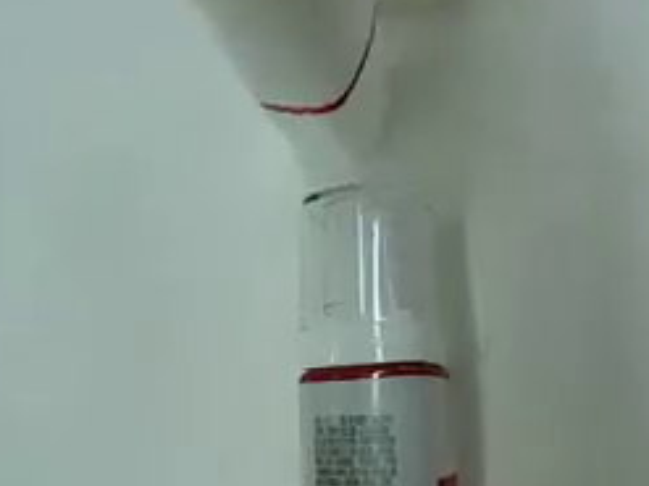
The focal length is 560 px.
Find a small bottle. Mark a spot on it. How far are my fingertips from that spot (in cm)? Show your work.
Where the fingertips would meet: pixel (359, 484), depth ≈ 12.4 cm
Small bottle: pixel (382, 479), depth ≈ 9.7 cm
Ahead = object depth − fingertip depth = 9.7 − 12.4 = -2.7 cm
Right of the fingertips ≈ 0.5 cm
Down from the fingertips ≈ -1.2 cm
Straight-line distance = √(ahead² + right² + down²) = √((-2.7)² + 0.5² + (-1.2)²) = 3.0 cm
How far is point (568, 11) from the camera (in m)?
0.15
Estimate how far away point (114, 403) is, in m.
0.14
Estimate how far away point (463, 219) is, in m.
0.14
